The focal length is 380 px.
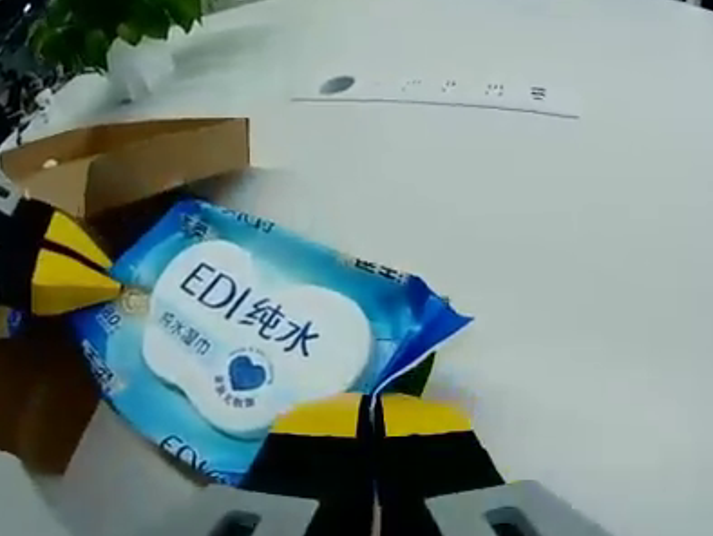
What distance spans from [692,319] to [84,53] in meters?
0.745

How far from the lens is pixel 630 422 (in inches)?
5.17

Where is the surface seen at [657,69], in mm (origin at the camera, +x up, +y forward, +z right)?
(215, 288, 344)

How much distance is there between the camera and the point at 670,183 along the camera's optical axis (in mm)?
200

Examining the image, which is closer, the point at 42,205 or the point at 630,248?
the point at 42,205

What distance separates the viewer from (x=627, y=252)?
18.3 cm

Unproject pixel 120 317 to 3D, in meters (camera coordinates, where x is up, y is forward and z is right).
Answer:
(-0.027, 0.157, -0.113)

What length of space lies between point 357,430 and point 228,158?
24.8 centimetres

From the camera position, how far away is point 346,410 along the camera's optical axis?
0.097 metres

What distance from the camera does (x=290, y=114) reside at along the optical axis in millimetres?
367

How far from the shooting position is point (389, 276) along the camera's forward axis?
15.5cm

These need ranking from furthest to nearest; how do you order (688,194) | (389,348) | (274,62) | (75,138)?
(274,62) → (75,138) → (688,194) → (389,348)

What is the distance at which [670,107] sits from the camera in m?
0.246

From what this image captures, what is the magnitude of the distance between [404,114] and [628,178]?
19.8 cm

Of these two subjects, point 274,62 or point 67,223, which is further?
point 274,62

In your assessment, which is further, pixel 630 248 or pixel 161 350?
pixel 630 248

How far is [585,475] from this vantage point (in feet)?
0.412

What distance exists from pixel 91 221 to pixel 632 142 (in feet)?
1.280

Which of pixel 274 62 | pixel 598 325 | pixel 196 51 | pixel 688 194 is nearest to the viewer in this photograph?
pixel 598 325

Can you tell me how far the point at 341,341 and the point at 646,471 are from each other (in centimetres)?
15.1

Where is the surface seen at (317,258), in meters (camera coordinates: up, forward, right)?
(0.004, 0.169, -0.017)

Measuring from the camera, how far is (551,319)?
6.89 inches

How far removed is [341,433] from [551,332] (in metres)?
0.132
